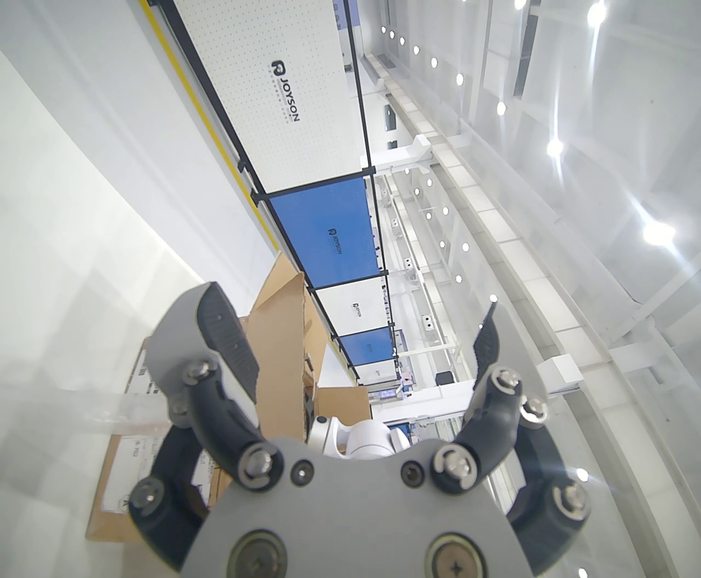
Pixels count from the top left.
depth of the surface at [83, 404]
Use feet. around 0.9 ft
Can you tell if the surface at [111, 283] is more than 0.6 ft away from the camera? True or false? true
Give the 3D distance separating the surface at [610, 98] and the surface at [102, 161]. Use feet. around 17.8 ft
How far is it from the surface at [83, 404] over to the surface at [174, 19] (feet)? around 7.5 ft
Which is nearest the camera out of the surface at [102, 161] and the surface at [610, 98]? the surface at [102, 161]
Tell me the distance between the surface at [622, 230] and the surface at [111, 283]. Use feet. around 17.6 ft
What's the depth of the surface at [564, 100] in this frame (feet)? around 12.7 ft
The surface at [622, 230]: more than 5.8 ft from the lens or not? True or false? true
